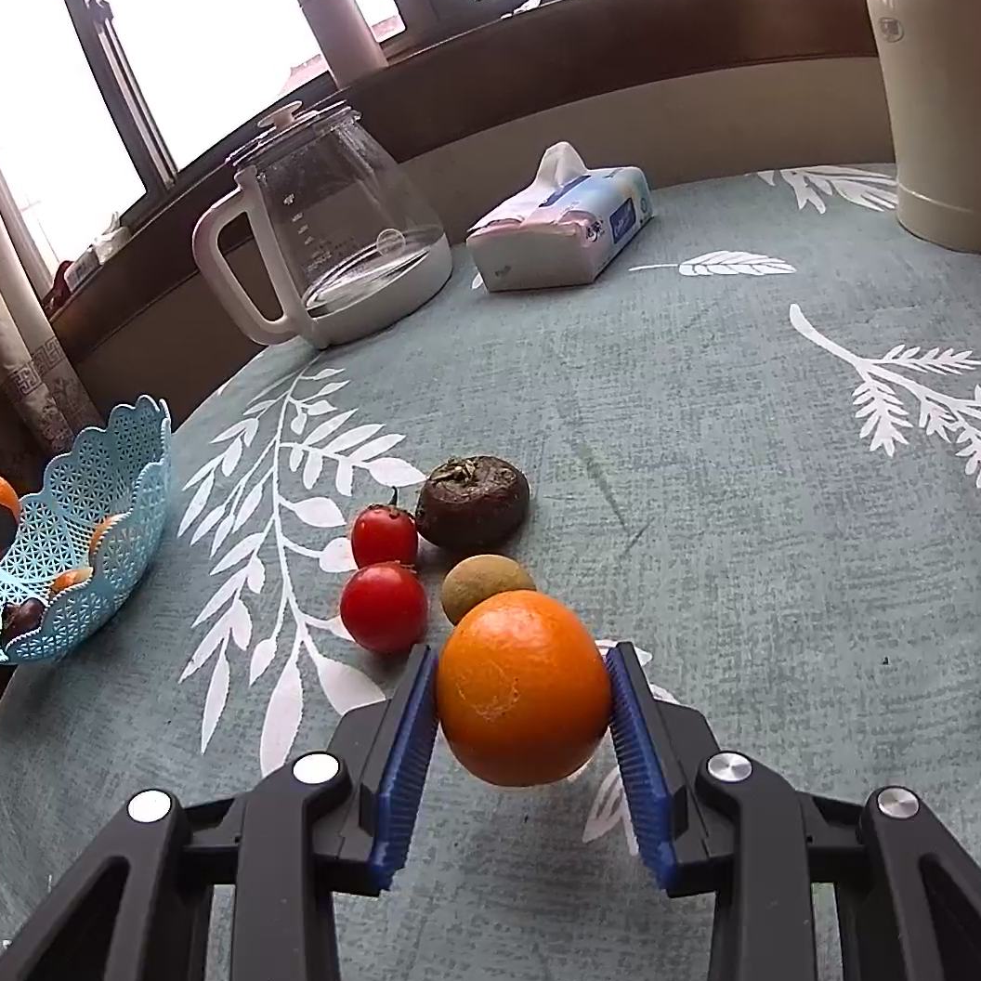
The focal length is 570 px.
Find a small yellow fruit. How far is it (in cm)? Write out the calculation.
Pixel: (478, 577)
Edges: (440, 599), (519, 565)
Apparent size = sqrt((519 - 440)**2 + (599 - 565)**2) = 86 px
True size ~ 2.6 cm
Distance = focal length * true size / apparent size = 570 * 2.6 / 86 = 17.2 cm
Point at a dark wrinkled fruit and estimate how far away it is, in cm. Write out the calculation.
Pixel: (473, 502)
Edges: (418, 504), (528, 504)
Apparent size = 528 - 418 = 110 px
True size ~ 4.0 cm
Distance = focal length * true size / apparent size = 570 * 4.0 / 110 = 20.7 cm
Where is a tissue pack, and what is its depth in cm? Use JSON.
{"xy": [561, 229], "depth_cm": 33.3}
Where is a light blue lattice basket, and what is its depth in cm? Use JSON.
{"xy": [117, 468], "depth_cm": 35.7}
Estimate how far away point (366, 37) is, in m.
0.463
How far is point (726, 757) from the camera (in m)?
0.078
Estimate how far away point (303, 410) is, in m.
0.361
